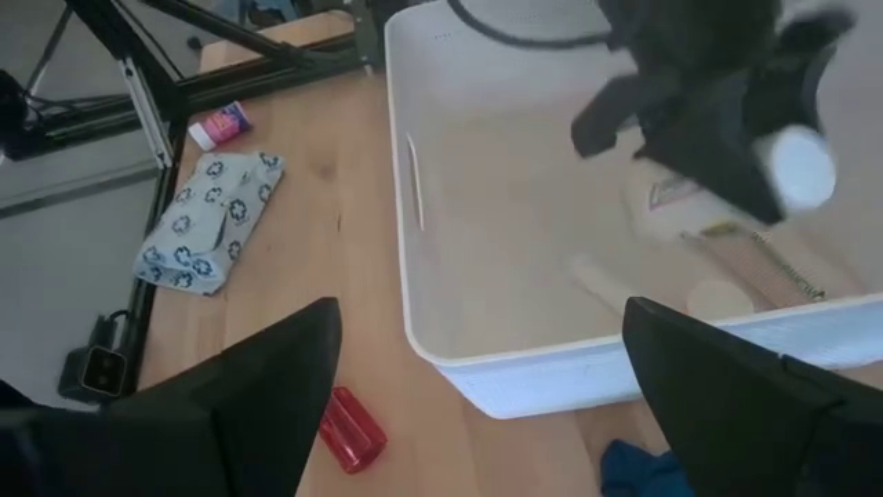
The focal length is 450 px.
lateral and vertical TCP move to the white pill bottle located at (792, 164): 17.7cm to the right / 1.2cm up
